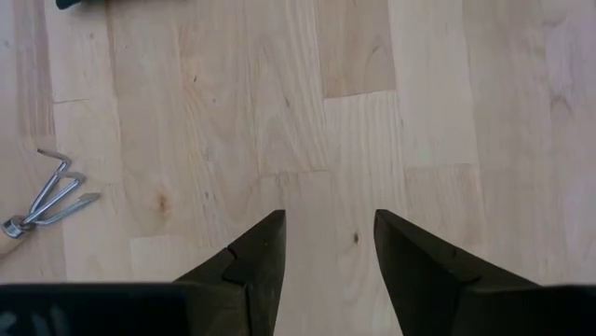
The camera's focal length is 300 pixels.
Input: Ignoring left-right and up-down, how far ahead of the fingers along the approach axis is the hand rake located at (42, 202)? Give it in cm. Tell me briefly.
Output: Approx. 8.9 centimeters.
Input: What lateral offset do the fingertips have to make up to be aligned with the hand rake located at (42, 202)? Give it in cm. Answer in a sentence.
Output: I'd say 18.9 centimeters left.
